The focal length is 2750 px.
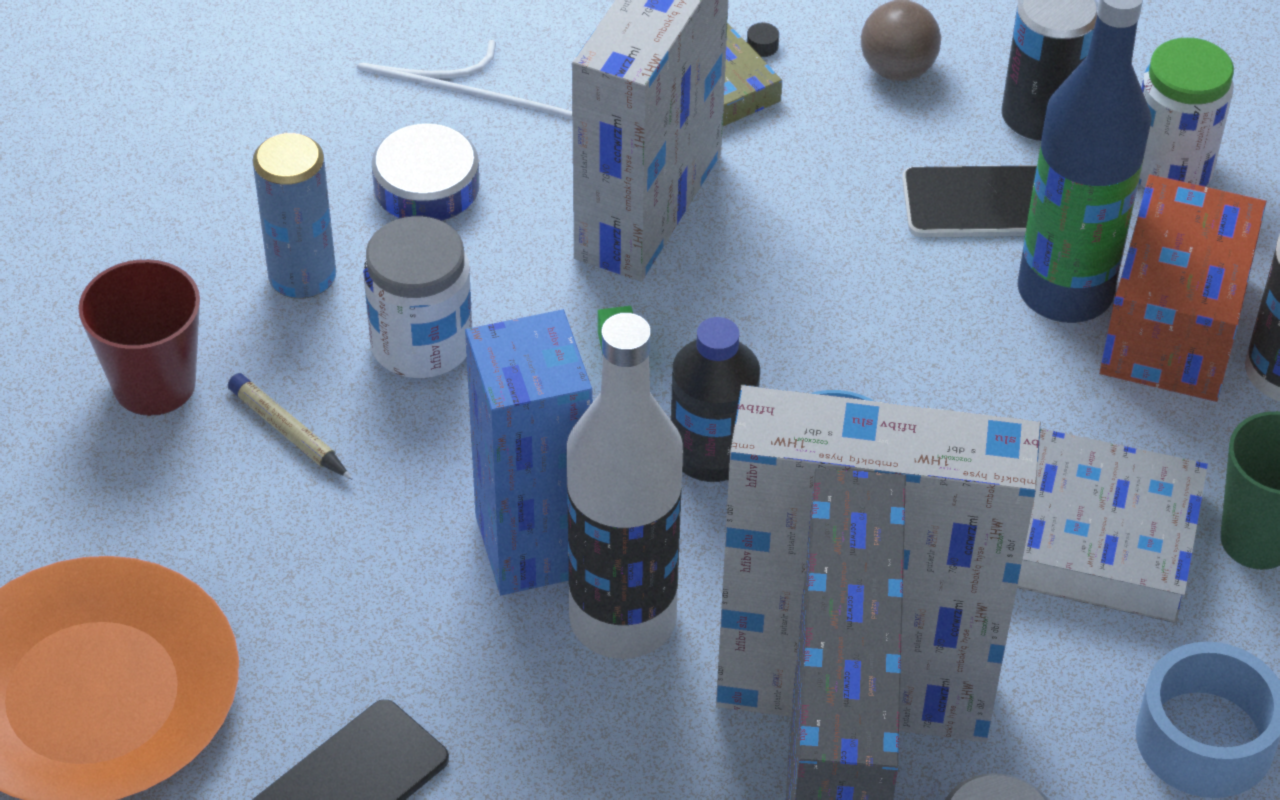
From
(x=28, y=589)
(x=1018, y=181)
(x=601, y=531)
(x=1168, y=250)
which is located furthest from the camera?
(x=1018, y=181)

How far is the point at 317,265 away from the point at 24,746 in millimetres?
450

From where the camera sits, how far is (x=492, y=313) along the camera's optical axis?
212.4 centimetres

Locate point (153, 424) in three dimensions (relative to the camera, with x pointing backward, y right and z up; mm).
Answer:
(-2048, -362, -18)

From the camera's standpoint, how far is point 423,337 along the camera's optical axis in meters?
2.038

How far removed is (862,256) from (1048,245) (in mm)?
163

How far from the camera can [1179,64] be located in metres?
2.142

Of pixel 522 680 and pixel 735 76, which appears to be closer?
pixel 522 680

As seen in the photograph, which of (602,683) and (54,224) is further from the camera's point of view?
(54,224)

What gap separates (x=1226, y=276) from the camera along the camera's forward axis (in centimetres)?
203.8

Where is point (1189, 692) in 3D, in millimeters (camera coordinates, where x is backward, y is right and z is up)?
(-1902, 380, -202)

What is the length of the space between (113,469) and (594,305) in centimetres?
38.9

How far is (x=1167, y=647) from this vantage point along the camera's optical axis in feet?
6.325

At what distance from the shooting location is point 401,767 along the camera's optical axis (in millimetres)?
1847

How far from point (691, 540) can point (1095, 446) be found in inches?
11.90

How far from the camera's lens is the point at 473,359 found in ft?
5.996

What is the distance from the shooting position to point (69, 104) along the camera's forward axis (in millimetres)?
2268
